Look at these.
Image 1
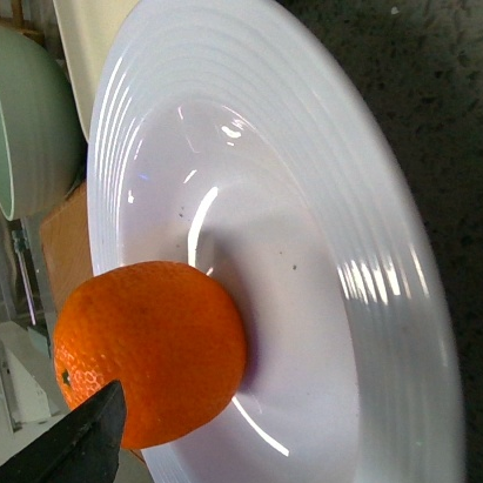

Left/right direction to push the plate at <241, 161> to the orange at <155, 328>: left.
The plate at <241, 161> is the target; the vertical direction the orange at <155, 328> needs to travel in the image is up.
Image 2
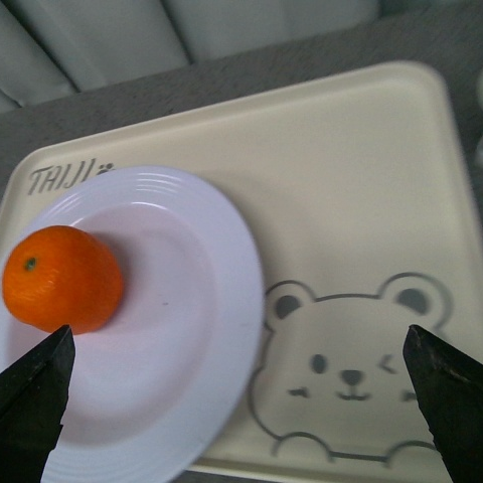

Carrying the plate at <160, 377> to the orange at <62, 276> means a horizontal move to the left in the frame.
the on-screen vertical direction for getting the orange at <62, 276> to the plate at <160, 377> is down
